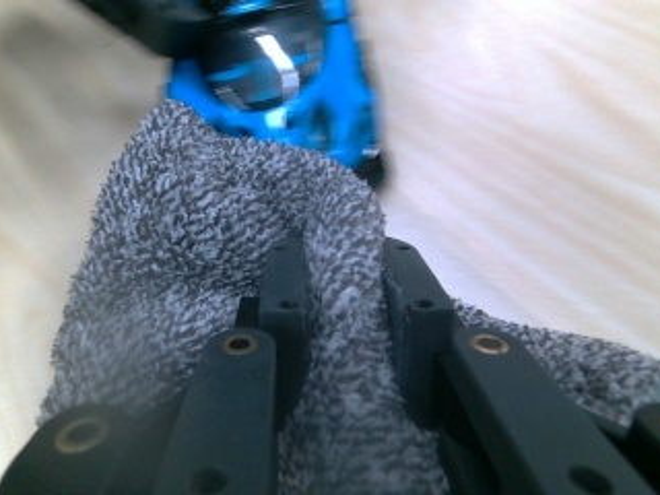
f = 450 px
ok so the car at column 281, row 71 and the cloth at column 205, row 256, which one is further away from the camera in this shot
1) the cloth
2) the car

2

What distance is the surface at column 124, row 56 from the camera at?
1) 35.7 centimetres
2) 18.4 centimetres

2

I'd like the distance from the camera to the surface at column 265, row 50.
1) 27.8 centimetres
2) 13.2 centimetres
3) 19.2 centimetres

2

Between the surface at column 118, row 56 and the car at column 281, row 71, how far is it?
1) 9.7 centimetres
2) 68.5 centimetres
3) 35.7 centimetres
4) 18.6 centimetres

1

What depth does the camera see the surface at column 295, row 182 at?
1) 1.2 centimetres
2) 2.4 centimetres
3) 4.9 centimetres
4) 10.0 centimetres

4

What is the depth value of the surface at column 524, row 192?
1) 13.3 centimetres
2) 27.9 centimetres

1

